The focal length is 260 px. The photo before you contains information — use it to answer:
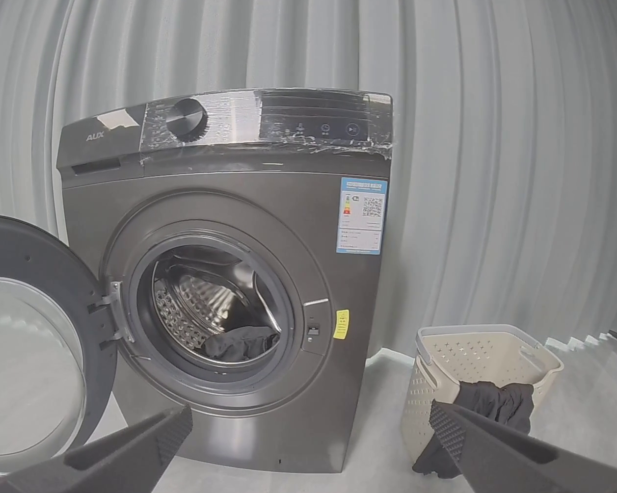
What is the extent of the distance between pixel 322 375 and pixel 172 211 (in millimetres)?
394

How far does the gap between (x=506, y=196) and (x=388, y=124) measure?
93.8cm

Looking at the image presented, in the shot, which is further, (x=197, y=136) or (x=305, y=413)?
(x=305, y=413)

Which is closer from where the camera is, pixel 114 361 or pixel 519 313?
pixel 114 361

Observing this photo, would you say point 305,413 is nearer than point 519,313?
Yes

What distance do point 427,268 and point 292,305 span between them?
0.751 metres

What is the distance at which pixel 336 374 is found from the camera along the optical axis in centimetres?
43.8

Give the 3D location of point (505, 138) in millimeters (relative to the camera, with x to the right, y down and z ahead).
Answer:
(828, -483, 887)

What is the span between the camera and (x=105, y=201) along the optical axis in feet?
1.244

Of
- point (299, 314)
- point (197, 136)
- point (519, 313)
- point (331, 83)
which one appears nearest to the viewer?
point (197, 136)

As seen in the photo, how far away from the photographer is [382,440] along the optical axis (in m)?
0.636

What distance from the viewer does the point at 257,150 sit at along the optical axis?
14.01 inches

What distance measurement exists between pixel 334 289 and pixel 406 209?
0.718m

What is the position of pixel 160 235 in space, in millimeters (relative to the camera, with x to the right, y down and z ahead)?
(-251, -24, 399)

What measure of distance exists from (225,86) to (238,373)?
2.978 feet

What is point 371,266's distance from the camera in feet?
1.292

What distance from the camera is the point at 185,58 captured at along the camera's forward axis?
0.801 meters

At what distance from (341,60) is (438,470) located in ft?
4.074

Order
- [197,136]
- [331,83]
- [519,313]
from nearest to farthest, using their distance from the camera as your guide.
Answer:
[197,136], [331,83], [519,313]

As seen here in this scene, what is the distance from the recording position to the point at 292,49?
79.8cm

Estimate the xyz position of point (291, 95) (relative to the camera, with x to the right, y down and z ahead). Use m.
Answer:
(-0.024, -0.221, 0.348)

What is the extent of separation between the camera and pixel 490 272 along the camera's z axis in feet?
3.268

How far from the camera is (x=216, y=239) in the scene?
15.54 inches
